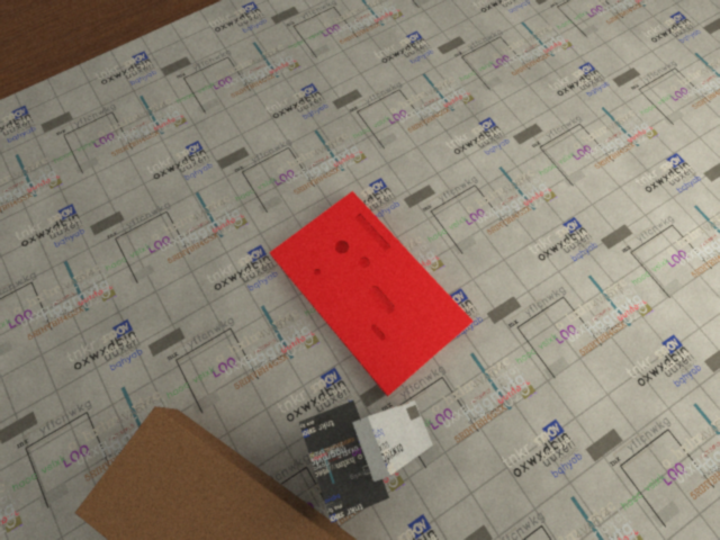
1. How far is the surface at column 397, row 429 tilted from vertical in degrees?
26°
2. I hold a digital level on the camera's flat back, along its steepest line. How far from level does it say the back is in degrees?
19°
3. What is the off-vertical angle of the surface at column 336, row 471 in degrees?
90°
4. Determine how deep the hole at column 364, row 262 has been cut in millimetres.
4 mm
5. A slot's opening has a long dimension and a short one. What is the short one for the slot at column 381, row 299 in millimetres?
12 mm
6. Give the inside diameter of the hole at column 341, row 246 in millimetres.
15 mm
